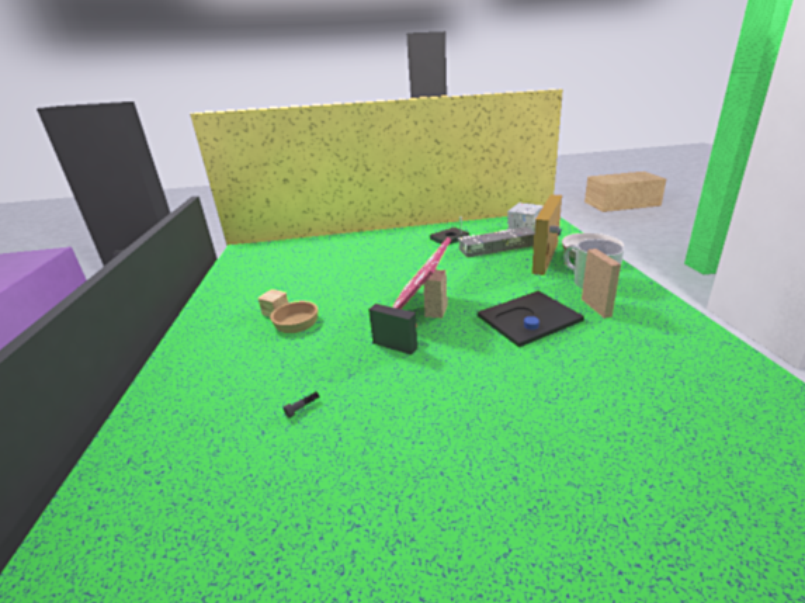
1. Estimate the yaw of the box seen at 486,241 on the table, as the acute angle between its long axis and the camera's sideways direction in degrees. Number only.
15
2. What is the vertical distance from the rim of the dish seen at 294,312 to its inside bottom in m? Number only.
0.021
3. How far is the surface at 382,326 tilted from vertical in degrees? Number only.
0
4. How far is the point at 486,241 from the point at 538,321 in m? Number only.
0.350
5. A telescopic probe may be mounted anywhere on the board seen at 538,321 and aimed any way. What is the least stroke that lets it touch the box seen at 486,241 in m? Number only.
0.224
